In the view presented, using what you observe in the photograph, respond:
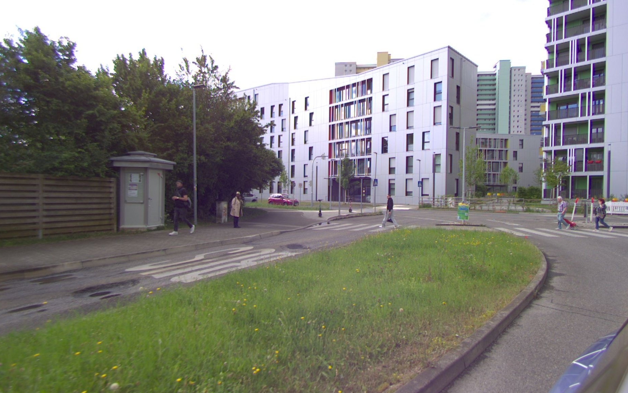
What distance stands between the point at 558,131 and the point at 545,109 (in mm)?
7918

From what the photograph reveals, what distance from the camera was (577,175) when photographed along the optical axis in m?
37.4

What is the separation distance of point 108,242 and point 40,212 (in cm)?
231

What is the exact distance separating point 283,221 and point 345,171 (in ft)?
82.5

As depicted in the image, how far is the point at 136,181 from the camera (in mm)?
11768

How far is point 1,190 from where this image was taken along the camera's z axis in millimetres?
8888

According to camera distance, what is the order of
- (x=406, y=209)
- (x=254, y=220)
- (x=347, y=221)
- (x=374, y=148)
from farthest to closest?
(x=374, y=148), (x=406, y=209), (x=347, y=221), (x=254, y=220)

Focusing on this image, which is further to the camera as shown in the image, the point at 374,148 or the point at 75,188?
the point at 374,148

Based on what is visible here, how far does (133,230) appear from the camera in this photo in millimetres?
11578

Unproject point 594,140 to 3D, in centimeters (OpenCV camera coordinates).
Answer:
(2895, -555, 3484)

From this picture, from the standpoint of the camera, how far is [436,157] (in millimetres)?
41297

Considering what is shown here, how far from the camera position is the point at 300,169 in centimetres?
5893

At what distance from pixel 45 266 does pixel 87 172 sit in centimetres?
490

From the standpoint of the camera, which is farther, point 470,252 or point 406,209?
point 406,209

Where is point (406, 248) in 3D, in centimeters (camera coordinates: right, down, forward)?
(218, 118, 800)

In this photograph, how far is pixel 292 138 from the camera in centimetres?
6103

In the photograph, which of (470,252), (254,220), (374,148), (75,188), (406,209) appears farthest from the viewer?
(374,148)

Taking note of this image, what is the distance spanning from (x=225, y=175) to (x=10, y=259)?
41.6 feet

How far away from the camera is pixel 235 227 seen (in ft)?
47.8

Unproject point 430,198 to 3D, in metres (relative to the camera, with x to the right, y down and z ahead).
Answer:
(12.07, 0.20, 35.03)

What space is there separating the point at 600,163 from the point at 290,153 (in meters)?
43.0

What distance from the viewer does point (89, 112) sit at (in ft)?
35.9
